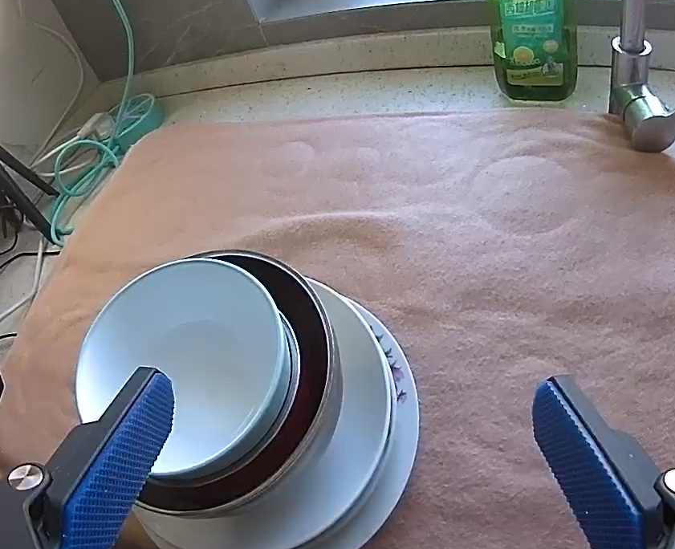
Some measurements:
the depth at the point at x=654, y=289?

The point at x=654, y=289 sits about 11.1in away.

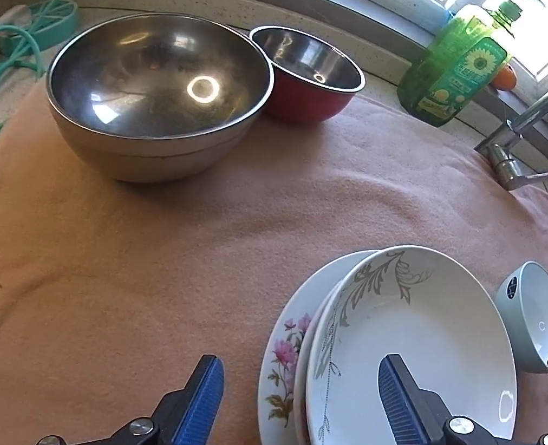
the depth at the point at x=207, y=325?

The point at x=207, y=325 sits about 7.3in away.

